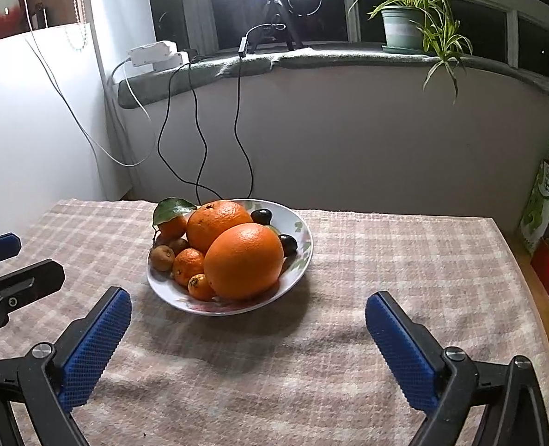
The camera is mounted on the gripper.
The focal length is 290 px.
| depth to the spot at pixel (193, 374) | 20.8 cm |
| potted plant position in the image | (401, 25) |
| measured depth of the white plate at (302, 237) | 30.7 cm |
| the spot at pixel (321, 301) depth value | 27.2 cm |
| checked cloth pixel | (244, 403) |
